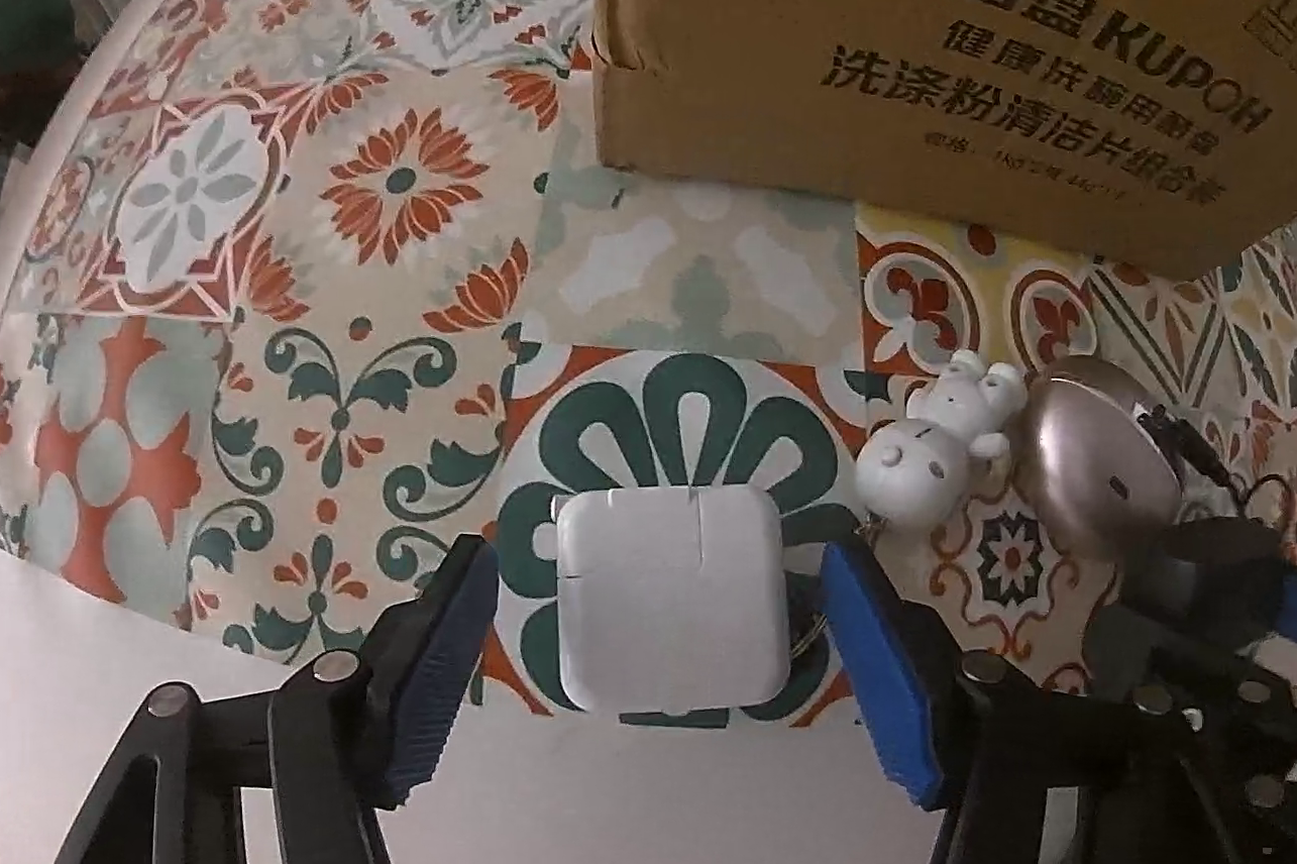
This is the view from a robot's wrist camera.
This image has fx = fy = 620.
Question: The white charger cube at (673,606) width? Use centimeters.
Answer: 4.3 cm

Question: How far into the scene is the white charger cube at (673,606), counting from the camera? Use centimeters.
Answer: 11.0 cm

